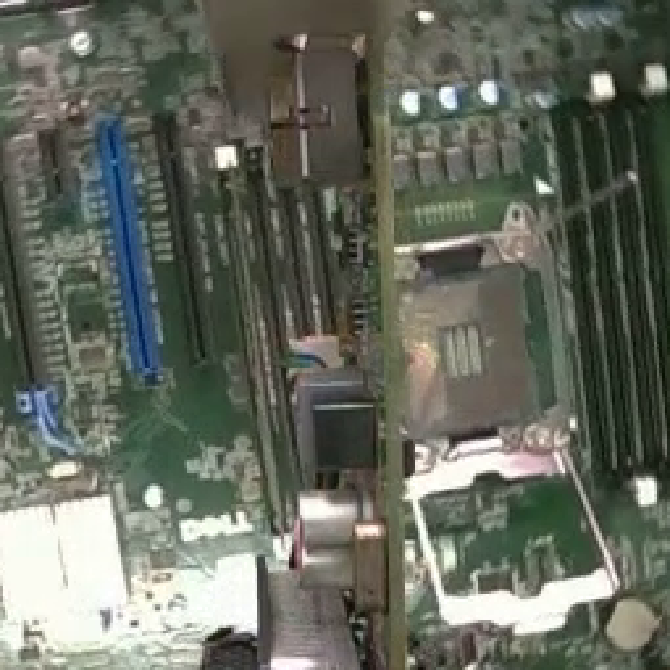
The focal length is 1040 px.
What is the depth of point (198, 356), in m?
0.374
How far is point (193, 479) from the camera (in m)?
0.382
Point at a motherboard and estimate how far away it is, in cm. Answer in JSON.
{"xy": [72, 287], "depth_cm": 37.3}
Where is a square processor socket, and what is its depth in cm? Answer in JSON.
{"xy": [463, 321], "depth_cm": 38.3}
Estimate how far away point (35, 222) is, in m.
0.371
